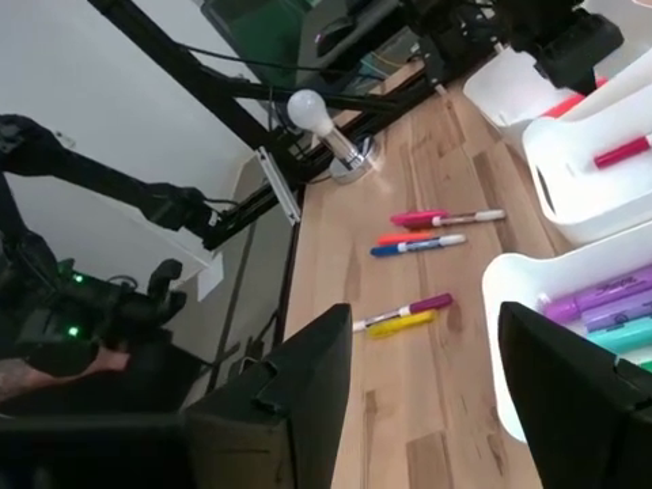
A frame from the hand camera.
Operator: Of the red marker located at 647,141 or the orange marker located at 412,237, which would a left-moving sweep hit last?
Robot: The orange marker.
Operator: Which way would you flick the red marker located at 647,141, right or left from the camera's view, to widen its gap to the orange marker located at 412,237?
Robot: Right.
